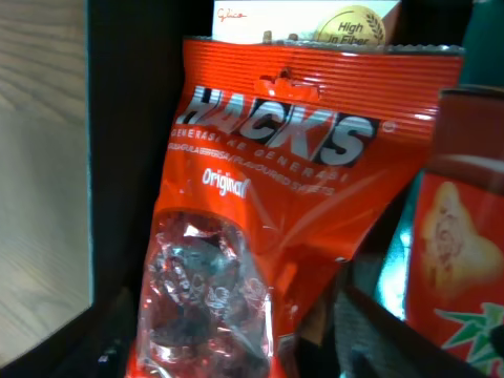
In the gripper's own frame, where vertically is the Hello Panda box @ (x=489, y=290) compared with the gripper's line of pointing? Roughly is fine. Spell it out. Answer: Three centimetres up.
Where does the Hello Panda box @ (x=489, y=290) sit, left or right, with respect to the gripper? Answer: Right.
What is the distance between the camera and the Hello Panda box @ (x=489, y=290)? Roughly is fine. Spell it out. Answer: Six centimetres.
